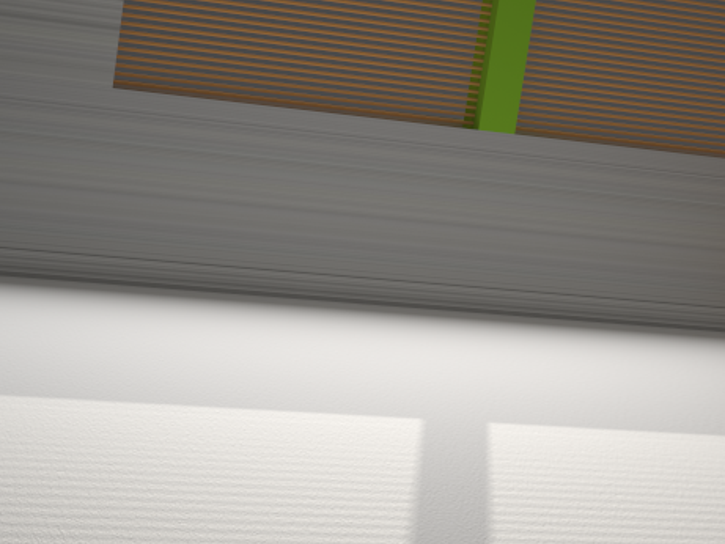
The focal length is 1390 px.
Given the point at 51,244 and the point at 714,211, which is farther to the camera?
the point at 714,211

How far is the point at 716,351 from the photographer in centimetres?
502

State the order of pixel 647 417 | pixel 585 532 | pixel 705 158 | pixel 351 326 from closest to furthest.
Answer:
pixel 585 532, pixel 647 417, pixel 351 326, pixel 705 158

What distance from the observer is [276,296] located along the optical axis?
493 centimetres

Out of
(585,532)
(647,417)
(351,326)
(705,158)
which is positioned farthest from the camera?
(705,158)

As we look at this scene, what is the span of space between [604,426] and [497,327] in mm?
902

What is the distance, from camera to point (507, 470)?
368 centimetres

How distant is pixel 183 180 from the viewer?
4.76 m

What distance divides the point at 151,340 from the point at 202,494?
108 cm

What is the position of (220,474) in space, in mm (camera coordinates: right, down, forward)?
(-331, 471, 3432)

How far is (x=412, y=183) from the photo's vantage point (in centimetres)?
491

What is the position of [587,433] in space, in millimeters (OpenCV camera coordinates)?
(643, 456, 4029)

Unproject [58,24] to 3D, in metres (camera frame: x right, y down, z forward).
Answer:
(-0.99, -0.81, 4.54)

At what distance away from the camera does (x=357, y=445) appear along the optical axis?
3716 mm

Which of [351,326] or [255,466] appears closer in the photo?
[255,466]

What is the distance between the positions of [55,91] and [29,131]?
155 mm

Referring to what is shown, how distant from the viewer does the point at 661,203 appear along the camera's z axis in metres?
5.10

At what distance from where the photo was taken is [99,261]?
4.79 metres

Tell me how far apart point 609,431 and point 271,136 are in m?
1.55

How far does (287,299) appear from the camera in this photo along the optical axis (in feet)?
16.1

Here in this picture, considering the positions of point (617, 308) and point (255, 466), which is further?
point (617, 308)

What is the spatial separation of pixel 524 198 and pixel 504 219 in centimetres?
10

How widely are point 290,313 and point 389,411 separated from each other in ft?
2.86
